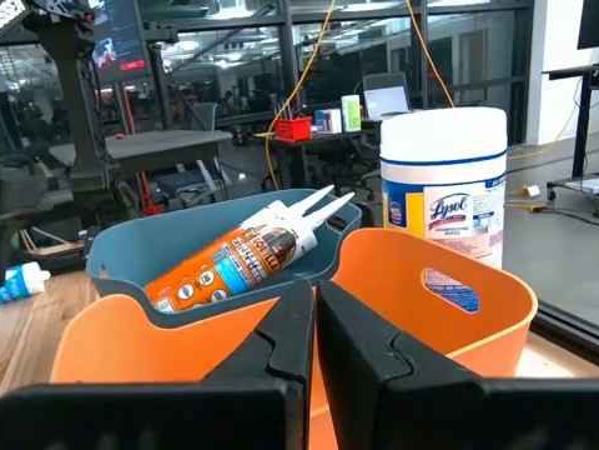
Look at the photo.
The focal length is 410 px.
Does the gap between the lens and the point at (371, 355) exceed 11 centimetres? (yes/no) no
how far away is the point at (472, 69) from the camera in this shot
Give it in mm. 5150 millimetres
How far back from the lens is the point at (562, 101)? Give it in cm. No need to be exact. 523 centimetres
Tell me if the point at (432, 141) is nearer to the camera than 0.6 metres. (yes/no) yes
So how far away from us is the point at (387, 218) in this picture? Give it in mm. 415 millimetres
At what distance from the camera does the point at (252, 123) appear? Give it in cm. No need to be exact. 404 centimetres
